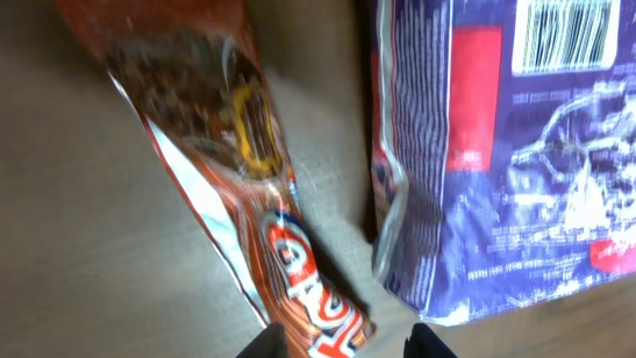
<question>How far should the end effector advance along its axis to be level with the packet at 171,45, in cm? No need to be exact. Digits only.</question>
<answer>4</answer>
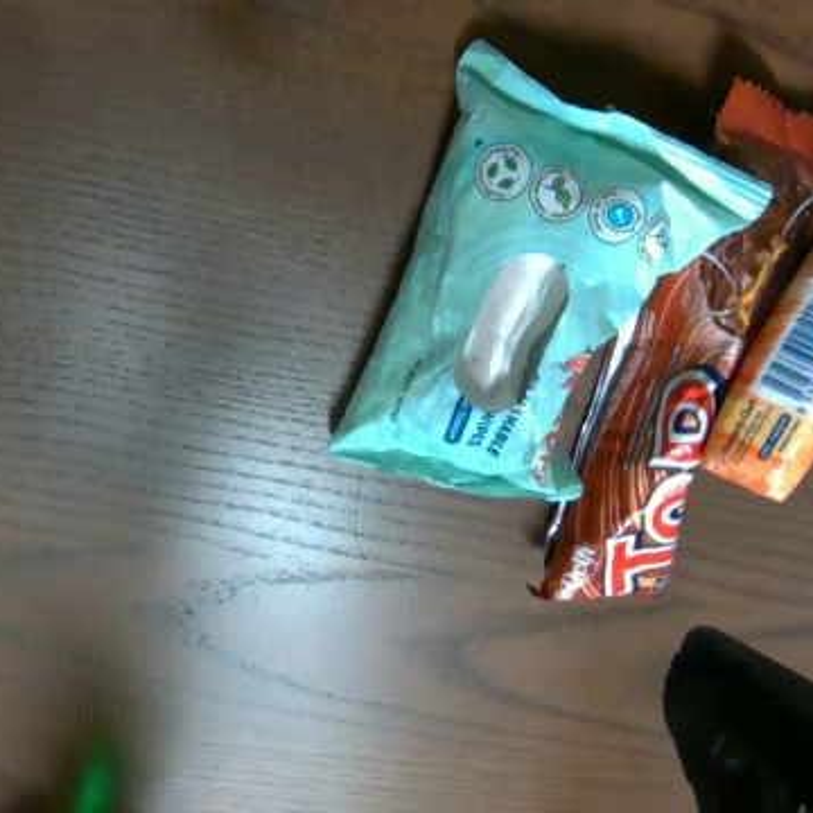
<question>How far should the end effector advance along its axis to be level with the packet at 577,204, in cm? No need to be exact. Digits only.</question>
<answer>11</answer>
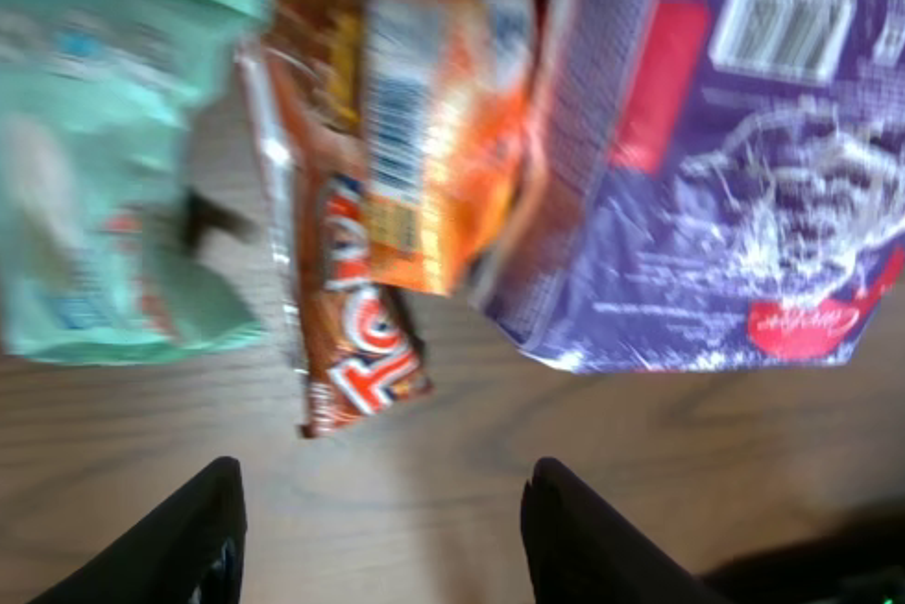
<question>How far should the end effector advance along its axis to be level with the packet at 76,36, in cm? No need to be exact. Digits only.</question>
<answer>6</answer>
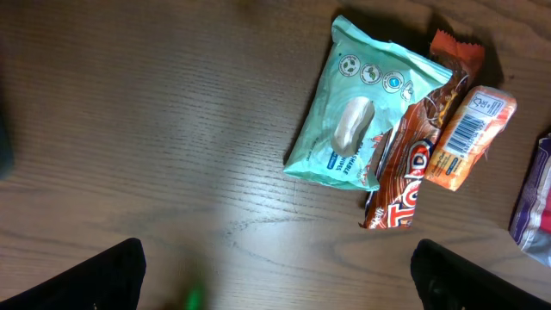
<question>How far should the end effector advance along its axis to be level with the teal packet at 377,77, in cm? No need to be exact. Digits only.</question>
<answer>11</answer>
